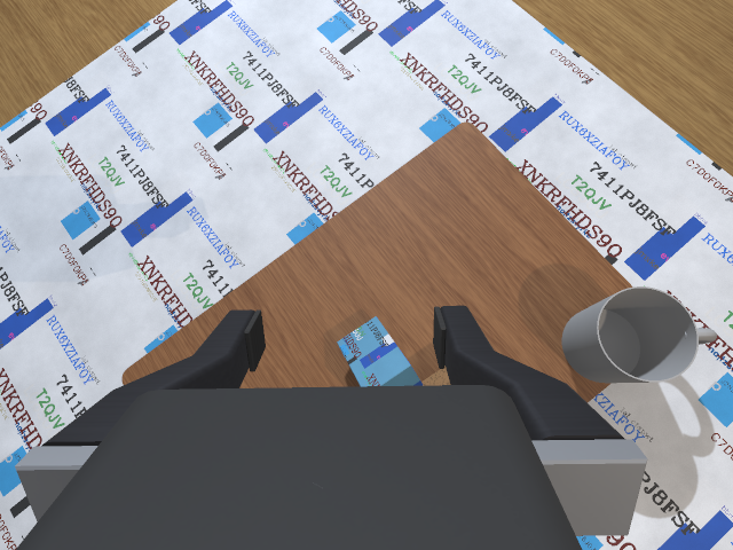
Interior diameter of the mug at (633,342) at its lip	6.8 cm
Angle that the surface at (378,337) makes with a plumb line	52 deg
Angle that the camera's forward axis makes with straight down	16 deg
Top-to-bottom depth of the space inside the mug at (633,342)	8.1 cm
